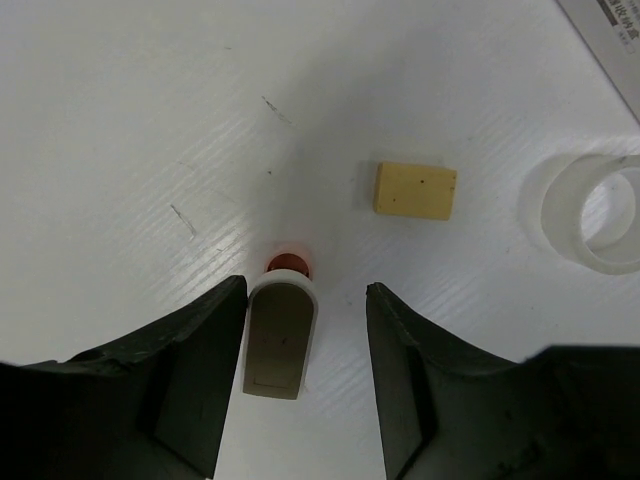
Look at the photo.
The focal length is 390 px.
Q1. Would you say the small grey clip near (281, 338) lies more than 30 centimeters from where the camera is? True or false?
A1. False.

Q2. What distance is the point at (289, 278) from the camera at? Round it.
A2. Around 15 centimeters.

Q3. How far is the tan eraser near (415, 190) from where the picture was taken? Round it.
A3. Around 17 centimeters.

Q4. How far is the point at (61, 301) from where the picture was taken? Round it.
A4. Around 19 centimeters.

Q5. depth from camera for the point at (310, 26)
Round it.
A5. Around 16 centimeters.

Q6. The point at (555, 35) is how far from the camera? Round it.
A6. Around 16 centimeters.

